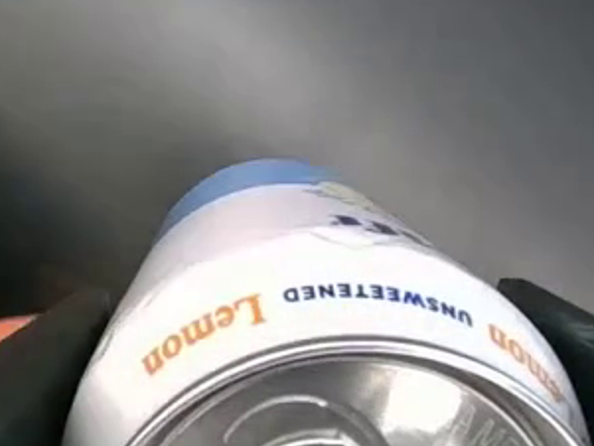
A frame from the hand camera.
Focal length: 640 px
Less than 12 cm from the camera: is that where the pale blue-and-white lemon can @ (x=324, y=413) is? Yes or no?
yes
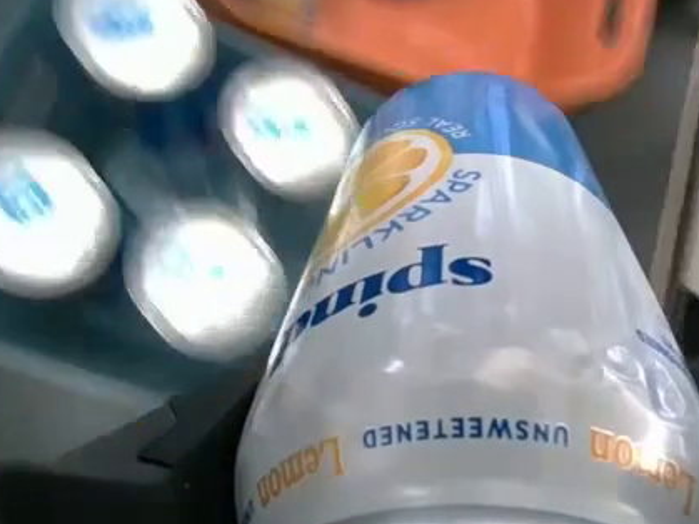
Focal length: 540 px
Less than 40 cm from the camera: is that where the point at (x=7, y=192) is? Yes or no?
yes
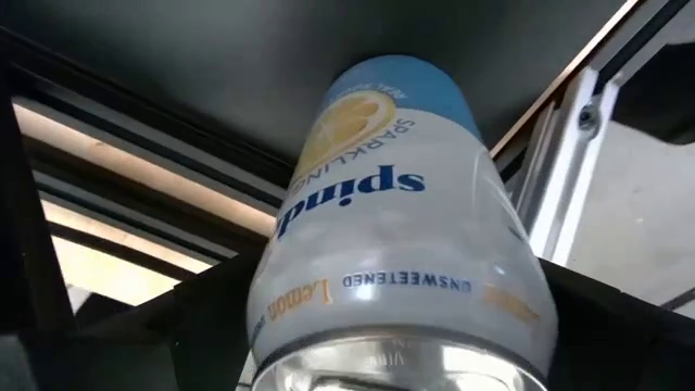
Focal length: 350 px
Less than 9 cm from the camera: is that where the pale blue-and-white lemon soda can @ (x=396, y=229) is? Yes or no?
yes
